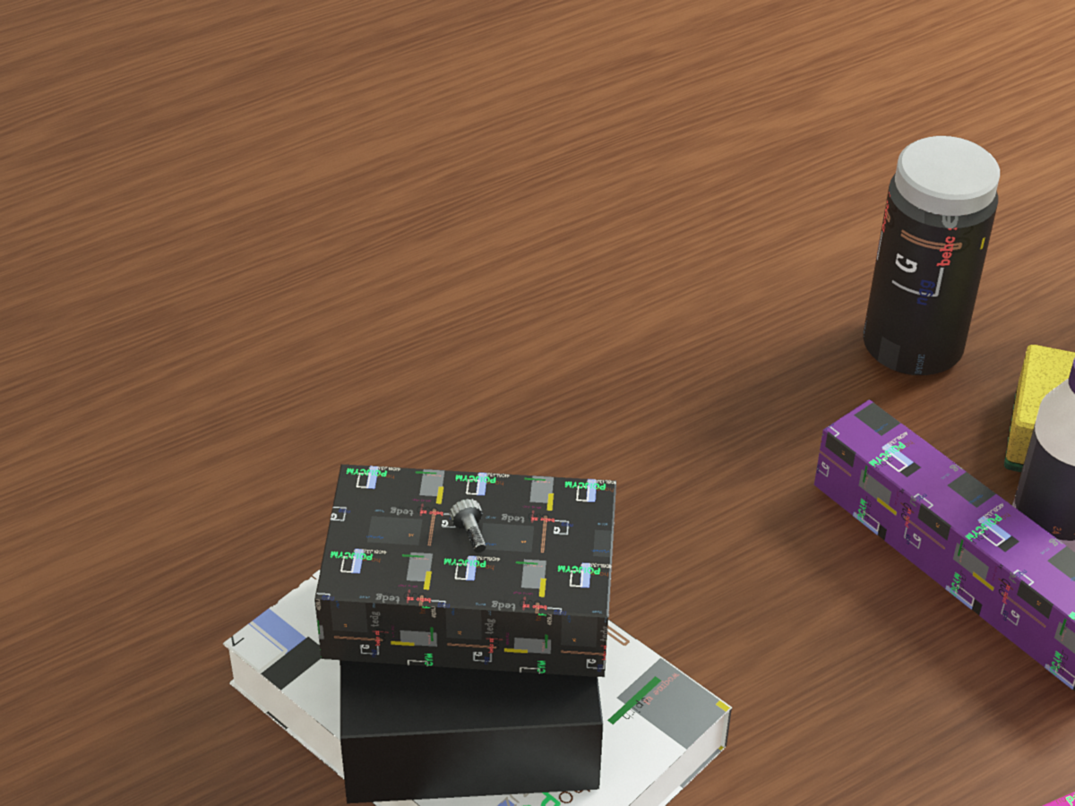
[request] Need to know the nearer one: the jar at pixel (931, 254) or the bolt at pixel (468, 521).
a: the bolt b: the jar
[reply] a
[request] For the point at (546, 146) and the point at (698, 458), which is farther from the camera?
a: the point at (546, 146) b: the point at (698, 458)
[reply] a
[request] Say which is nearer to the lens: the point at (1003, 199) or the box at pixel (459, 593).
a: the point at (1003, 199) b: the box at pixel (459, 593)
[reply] b
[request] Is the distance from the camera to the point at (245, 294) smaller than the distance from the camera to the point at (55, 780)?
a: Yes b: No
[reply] b
